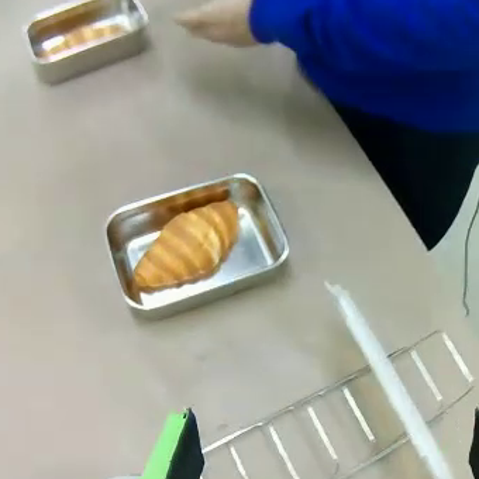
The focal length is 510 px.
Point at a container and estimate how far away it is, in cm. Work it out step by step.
Location: (259, 254)
Opposite edges: (114, 271), (277, 216)
Size in pixels = √((277 − 114)² + (271 − 216)²) = 172 px
True size ≈ 19.6 cm
Depth = focal length × true size / size in pixels = 510 × 19.6 / 172 = 58.1 cm
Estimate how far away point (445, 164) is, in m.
0.682
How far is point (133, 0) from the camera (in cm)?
75.6
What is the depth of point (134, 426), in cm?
50.1
